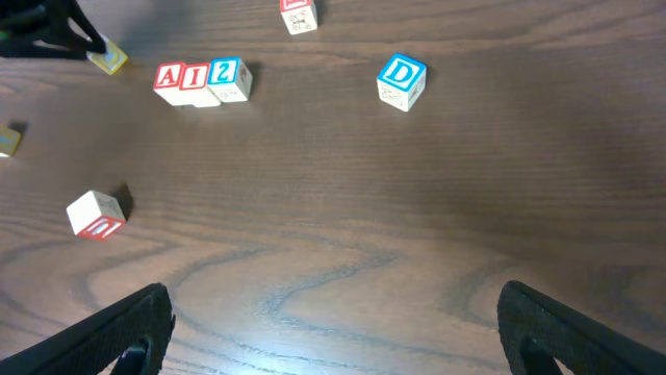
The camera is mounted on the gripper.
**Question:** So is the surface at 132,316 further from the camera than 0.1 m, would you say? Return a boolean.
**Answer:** false

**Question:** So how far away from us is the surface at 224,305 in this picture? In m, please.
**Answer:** 0.274 m

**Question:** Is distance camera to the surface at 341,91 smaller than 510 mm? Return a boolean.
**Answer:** true

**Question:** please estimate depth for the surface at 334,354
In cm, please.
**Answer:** 24.5 cm

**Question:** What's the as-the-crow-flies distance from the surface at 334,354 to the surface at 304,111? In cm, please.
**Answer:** 20.7 cm

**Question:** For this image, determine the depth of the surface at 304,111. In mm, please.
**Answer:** 317 mm

